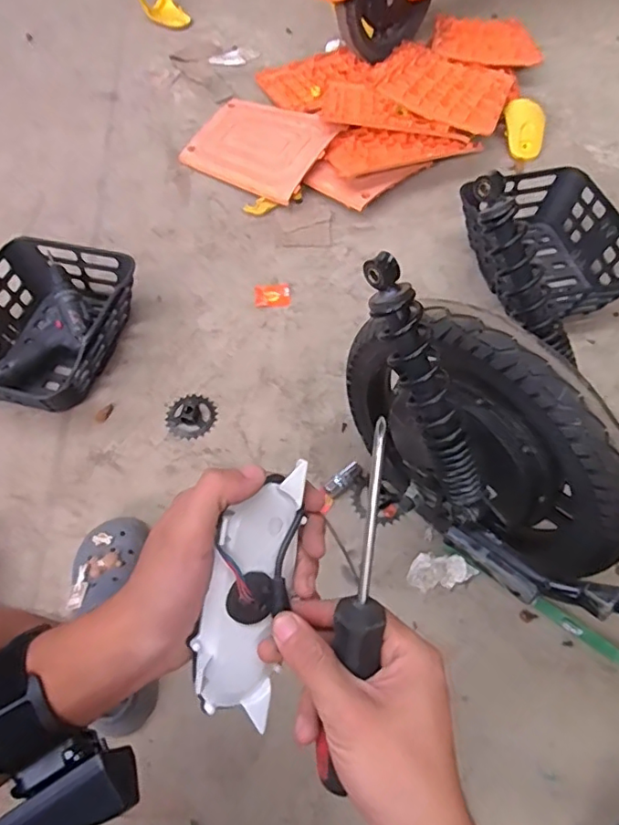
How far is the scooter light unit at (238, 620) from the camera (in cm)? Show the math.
Endpoints: (306, 461), (256, 730)
Real size ≈ 15.9 cm
Size in the image = sqrt((306 - 256)^2 + (730 - 461)^2) = 274 px
Focal length ≈ 540 px
Distance = focal length * real size / size in the image = 540 * 15.9 / 274 = 31.3 cm
